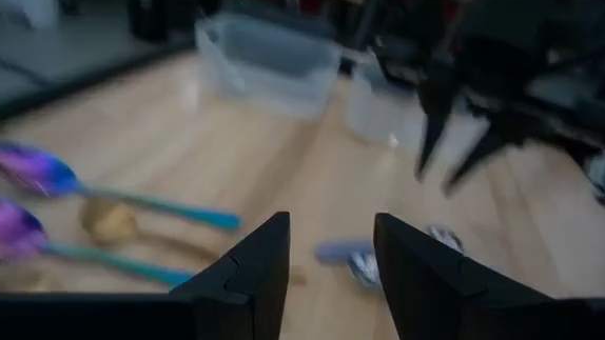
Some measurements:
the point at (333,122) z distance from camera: 0.493 m
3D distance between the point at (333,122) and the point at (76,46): 2.595 m
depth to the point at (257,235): 0.085 m
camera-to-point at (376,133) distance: 0.476 m
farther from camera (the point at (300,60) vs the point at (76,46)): the point at (76,46)
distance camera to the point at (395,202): 0.370 m
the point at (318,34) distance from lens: 0.561 m
